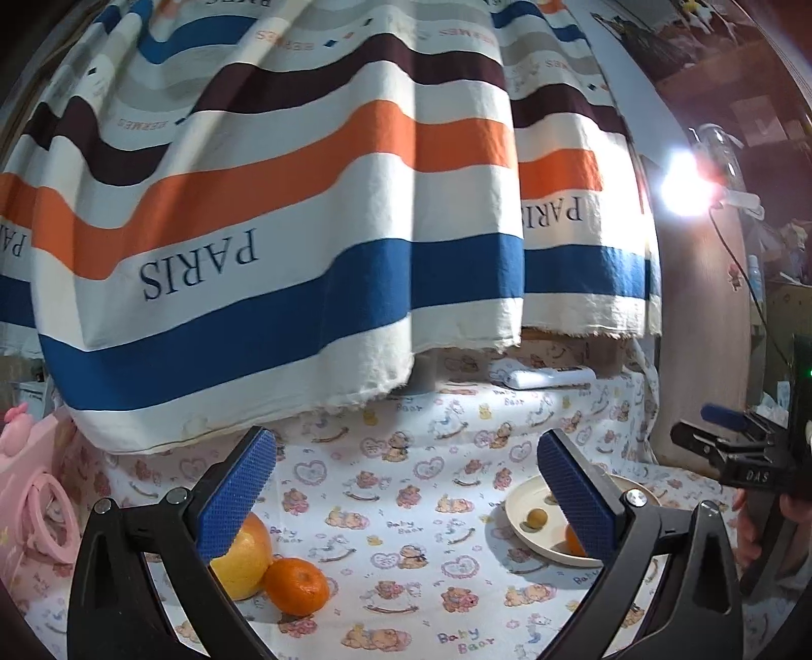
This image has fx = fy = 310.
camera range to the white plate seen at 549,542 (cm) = 24.5
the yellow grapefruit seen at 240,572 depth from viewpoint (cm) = 15.3
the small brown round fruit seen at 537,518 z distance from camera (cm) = 27.6
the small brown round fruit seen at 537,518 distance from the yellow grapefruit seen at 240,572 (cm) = 29.0
